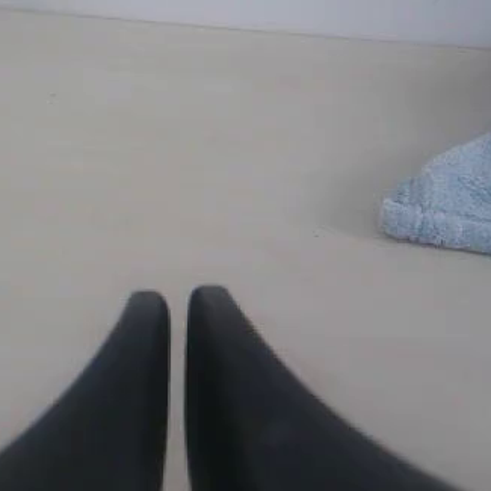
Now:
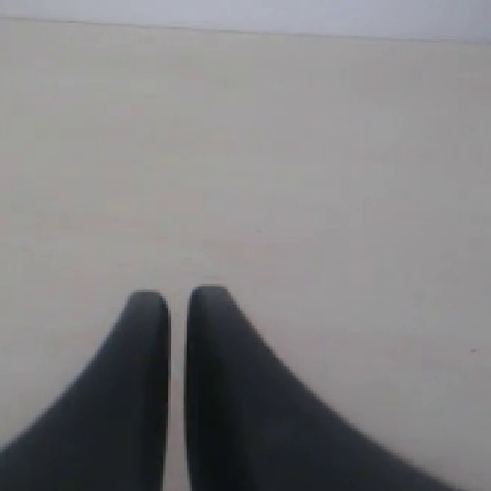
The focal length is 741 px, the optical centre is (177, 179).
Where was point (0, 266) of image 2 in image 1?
[56, 260]
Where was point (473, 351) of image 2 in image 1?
out of view
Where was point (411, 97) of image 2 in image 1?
[475, 107]
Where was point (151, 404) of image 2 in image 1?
on the gripper
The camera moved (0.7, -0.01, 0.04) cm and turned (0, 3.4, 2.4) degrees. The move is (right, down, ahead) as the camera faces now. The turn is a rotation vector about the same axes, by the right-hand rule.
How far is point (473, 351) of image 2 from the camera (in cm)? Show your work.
Match in image 1: out of view, so can't triangulate
Estimated depth ≈ 35.8 cm
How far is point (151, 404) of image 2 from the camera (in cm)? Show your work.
Match in image 1: it moves with the camera, so can't triangulate
Estimated depth ≈ 8.2 cm
